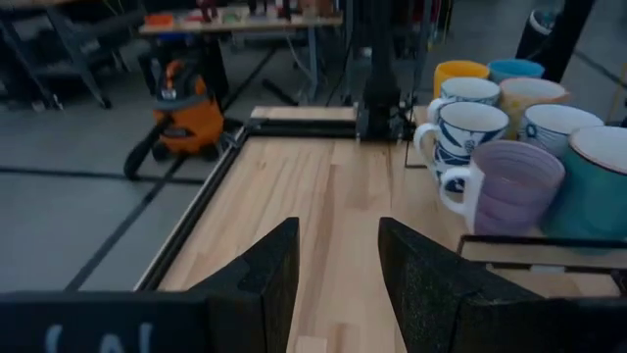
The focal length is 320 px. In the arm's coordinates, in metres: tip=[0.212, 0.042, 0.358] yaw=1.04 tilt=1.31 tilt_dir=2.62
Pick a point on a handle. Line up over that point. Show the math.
Handle: pixel (458, 172)
Going straight down, the gripper lands: below the image
Offset right in the image ≈ 0.140 m
Offset up in the image ≈ 0.216 m
Image right, in the arm's axes = (cos(yaw), sin(yaw)) = (cos(1.04), sin(1.04)) = (0.506, 0.862)
Image up, in the arm's axes = (-sin(yaw), cos(yaw)) = (-0.862, 0.506)
Move = offset right × image right + offset up × image up = 0.140 × (0.506, 0.862) + 0.216 × (-0.862, 0.506) = (-0.115, 0.230) m
Target = tip + move = (0.212, 0.042) + (-0.115, 0.230) = (0.097, 0.272) m
Length of the move = √((-0.115)² + 0.230²) = 0.257 m
Lined up to begin with (within 0.02 m)? 0.257 ≥ 0.02, so no
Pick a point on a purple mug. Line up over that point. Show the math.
Purple mug: pixel (512, 176)
Going straight down, the gripper lands: below the image
Offset right in the image ≈ 0.191 m
Offset up in the image ≈ 0.199 m
Image right, in the arm's axes = (cos(yaw), sin(yaw)) = (cos(1.04), sin(1.04)) = (0.506, 0.862)
Image up, in the arm's axes = (-sin(yaw), cos(yaw)) = (-0.862, 0.506)
Move = offset right × image right + offset up × image up = 0.191 × (0.506, 0.862) + 0.199 × (-0.862, 0.506) = (-0.075, 0.265) m
Target = tip + move = (0.212, 0.042) + (-0.075, 0.265) = (0.137, 0.307) m
Length of the move = √((-0.075)² + 0.265²) = 0.275 m
Lined up to begin with (within 0.02 m)? 0.275 ≥ 0.02, so no
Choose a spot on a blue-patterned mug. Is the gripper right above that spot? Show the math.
Blue-patterned mug: pixel (473, 123)
Going straight down, the gripper lands: below the image
Offset right in the image ≈ 0.183 m
Offset up in the image ≈ 0.289 m
Image right, in the arm's axes = (cos(yaw), sin(yaw)) = (cos(1.04), sin(1.04)) = (0.506, 0.862)
Image up, in the arm's axes = (-sin(yaw), cos(yaw)) = (-0.862, 0.506)
Move = offset right × image right + offset up × image up = 0.183 × (0.506, 0.862) + 0.289 × (-0.862, 0.506) = (-0.157, 0.304) m
Target = tip + move = (0.212, 0.042) + (-0.157, 0.304) = (0.055, 0.346) m
Length of the move = √((-0.157)² + 0.304²) = 0.342 m
Lined up (within 0.02 m)? 0.342 ≥ 0.02, so no
